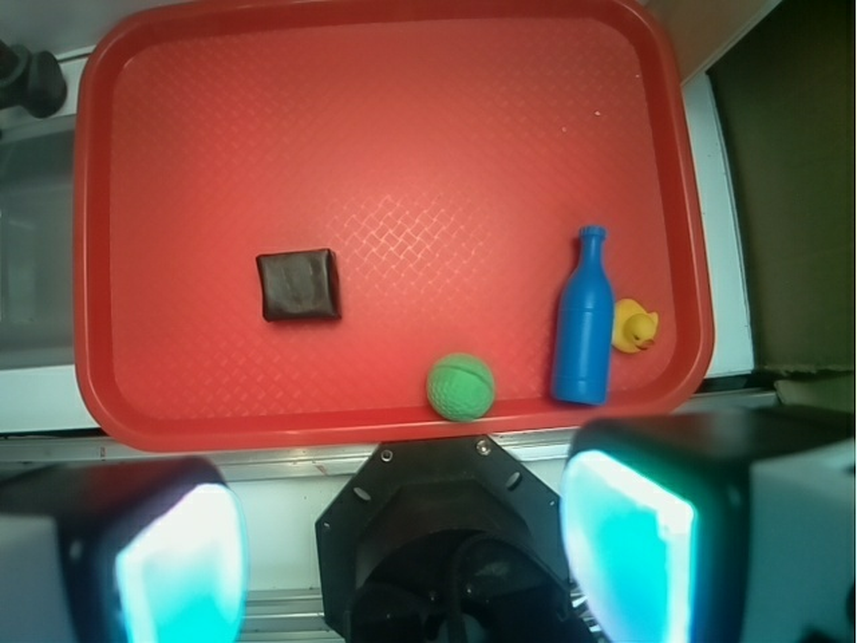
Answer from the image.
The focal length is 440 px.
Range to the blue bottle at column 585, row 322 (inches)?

10.4 in

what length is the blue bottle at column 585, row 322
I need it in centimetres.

11.1 cm

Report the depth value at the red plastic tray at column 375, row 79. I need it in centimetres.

30.0 cm

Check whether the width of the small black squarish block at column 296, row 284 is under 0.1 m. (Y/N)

Y

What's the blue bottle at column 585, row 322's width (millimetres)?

31 mm

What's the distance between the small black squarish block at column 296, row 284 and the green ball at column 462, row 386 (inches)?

4.7 in

